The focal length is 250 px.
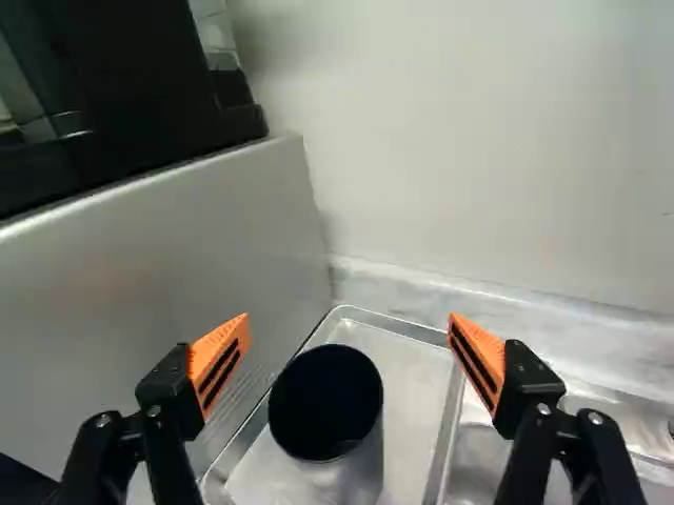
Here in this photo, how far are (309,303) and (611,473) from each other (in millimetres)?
352

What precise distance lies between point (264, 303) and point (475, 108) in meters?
0.331

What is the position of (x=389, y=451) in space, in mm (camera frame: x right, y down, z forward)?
(49, 216, 285)

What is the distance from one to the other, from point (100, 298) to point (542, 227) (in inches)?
17.23

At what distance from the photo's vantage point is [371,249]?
45.1 centimetres

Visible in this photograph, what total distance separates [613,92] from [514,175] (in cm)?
10.4

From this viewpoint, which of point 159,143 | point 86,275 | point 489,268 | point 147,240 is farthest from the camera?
point 489,268

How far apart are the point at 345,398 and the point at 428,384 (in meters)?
0.149

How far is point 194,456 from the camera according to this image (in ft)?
0.833

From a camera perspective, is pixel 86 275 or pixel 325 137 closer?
pixel 86 275

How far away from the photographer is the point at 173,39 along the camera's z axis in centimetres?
20.2

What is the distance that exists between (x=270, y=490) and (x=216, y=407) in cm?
10.6

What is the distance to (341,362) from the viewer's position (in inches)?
8.98

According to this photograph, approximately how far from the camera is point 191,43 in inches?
8.47

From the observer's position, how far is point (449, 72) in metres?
0.269

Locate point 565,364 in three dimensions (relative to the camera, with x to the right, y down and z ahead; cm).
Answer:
(31.0, 14.4, 34.9)

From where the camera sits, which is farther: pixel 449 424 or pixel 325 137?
pixel 325 137

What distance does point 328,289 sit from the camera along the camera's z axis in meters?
0.443

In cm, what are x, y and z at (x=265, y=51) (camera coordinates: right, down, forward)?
(-11.3, -29.8, 34.7)

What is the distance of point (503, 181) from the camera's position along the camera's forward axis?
301 millimetres

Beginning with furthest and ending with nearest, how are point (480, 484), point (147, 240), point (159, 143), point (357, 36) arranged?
1. point (357, 36)
2. point (480, 484)
3. point (159, 143)
4. point (147, 240)

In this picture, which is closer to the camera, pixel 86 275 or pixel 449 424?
pixel 86 275

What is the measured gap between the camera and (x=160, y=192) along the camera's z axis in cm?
18.8
